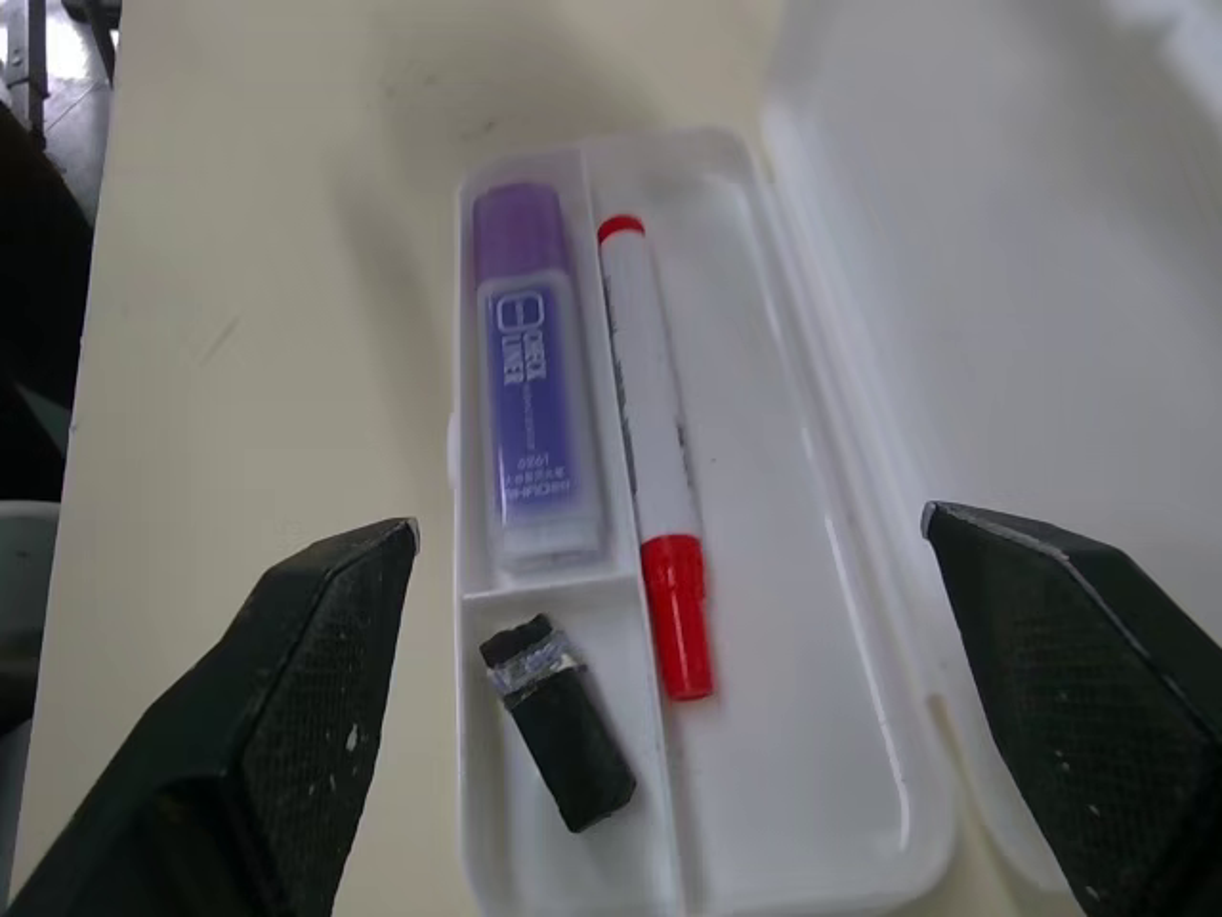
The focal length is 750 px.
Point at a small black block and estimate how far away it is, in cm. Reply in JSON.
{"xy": [562, 736], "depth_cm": 14.6}
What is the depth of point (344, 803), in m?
0.07
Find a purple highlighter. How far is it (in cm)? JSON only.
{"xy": [531, 411], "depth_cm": 17.8}
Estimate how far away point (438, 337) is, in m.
0.23
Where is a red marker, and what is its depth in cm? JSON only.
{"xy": [652, 459], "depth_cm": 18.4}
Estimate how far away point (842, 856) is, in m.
0.14
